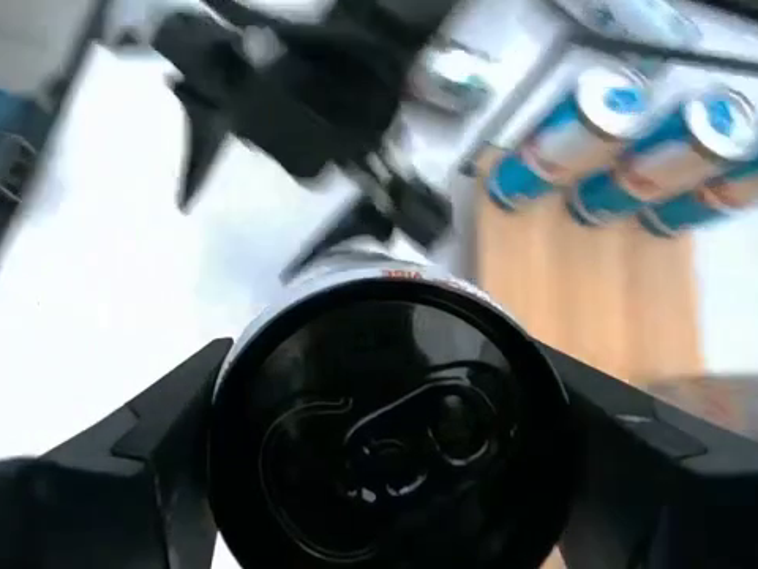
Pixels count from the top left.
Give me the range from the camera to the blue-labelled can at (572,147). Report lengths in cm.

Estimated at 32.9cm.

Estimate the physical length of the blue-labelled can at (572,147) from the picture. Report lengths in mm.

127mm or so.

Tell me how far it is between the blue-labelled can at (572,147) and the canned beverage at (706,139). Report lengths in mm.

Best guess: 79mm.

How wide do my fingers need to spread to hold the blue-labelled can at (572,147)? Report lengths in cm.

Around 5.0cm across.

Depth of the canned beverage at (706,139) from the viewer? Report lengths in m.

I'd estimate 0.316m.

